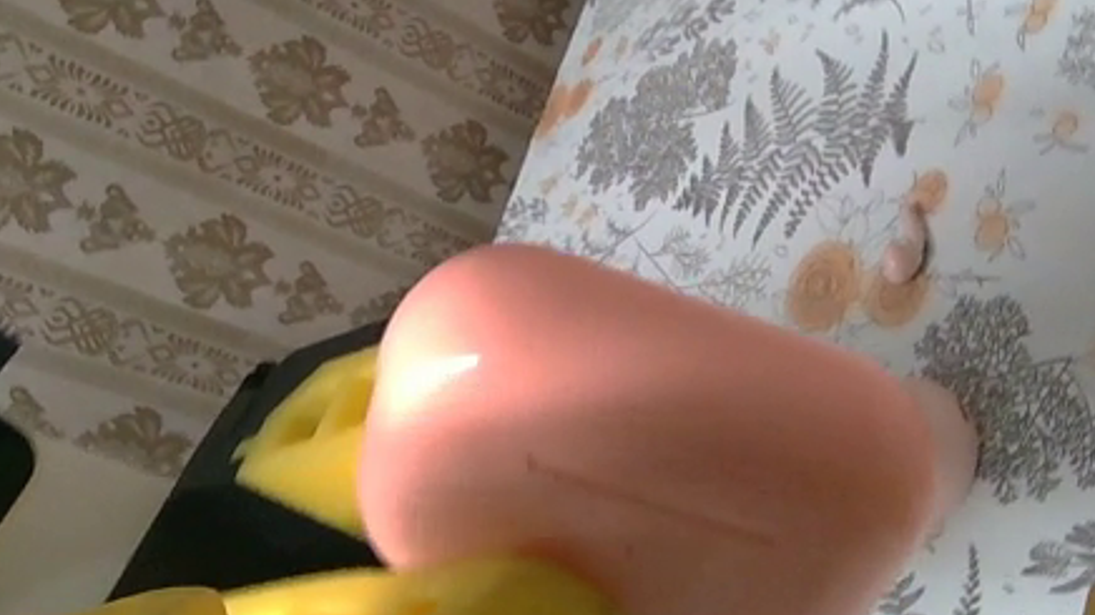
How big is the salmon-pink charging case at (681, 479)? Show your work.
True span ≈ 5.6 cm
Endpoints: (378, 375), (907, 558)
Span in the image = √((907 − 378)² + (558 − 375)²) = 560 px
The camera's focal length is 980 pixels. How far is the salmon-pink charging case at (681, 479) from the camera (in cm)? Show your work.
Depth = focal length × true span / span in the image = 980 × 5.6 / 560 = 9.8 cm
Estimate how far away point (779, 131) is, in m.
0.469
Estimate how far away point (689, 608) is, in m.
0.102
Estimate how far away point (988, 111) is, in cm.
36.3
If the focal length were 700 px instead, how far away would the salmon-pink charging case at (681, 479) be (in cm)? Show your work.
Depth = focal length × true span / span in the image = 700 × 5.6 / 560 = 7.0 cm
